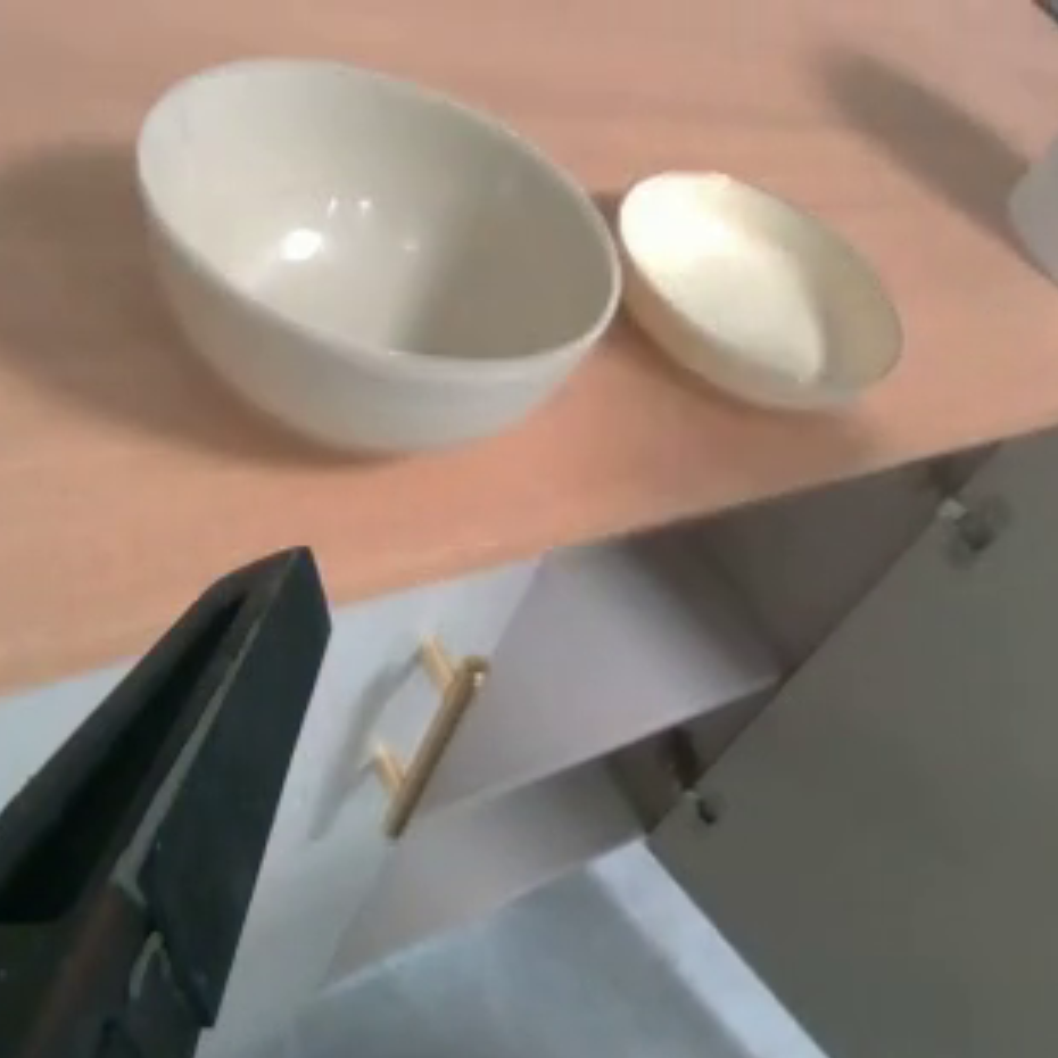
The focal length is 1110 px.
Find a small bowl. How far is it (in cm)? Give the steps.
Location: (755, 295)
Endpoints: (619, 214), (885, 374)
Span in pixels = √((885 − 619)² + (374 − 214)²) = 310 px
Real span ≈ 13.7 cm
Distance from the camera = focal length × real span ÷ span in pixels = 1110 × 13.7 ÷ 310 = 49.1 cm
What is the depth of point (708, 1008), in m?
1.14
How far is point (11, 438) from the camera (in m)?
0.29
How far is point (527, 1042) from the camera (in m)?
1.05
